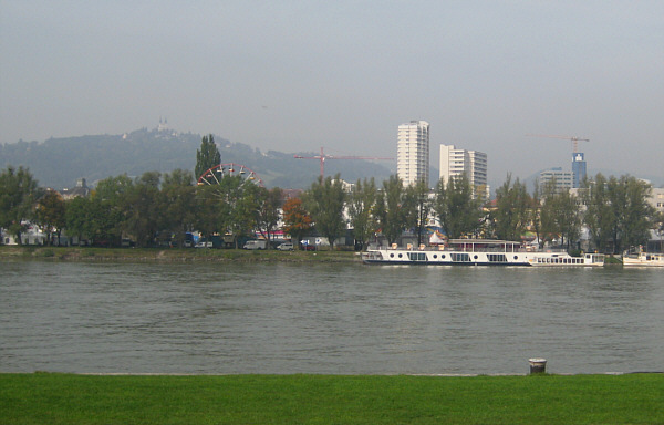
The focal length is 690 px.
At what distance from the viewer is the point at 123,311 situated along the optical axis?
31156mm

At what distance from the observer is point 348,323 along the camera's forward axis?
1108 inches

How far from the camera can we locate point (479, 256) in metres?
77.3

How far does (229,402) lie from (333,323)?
17.4 m

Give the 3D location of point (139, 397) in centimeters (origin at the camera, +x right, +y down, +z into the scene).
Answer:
(-305, 294, 1102)

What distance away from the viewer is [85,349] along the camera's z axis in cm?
2169

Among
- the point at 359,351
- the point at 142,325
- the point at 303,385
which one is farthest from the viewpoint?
the point at 142,325

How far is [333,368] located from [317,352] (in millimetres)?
2490

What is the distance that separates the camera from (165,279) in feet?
163

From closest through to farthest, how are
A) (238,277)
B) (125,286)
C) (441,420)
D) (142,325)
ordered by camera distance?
1. (441,420)
2. (142,325)
3. (125,286)
4. (238,277)

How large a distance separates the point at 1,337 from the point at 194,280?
994 inches

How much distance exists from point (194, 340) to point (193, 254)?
5560 cm

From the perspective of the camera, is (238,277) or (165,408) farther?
(238,277)

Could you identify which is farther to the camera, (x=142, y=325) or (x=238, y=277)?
(x=238, y=277)

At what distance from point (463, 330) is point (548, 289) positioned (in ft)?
71.5

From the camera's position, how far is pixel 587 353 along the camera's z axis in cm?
2186

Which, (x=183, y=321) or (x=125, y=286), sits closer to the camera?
(x=183, y=321)

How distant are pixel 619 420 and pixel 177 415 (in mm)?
6422

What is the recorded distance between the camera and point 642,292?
4384 centimetres

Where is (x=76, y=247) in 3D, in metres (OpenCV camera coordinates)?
(-29.35, 4.01, 79.88)

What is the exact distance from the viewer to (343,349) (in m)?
22.0

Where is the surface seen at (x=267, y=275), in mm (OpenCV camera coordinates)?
(-5232, 5053, 56094)

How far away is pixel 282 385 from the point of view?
39.4ft
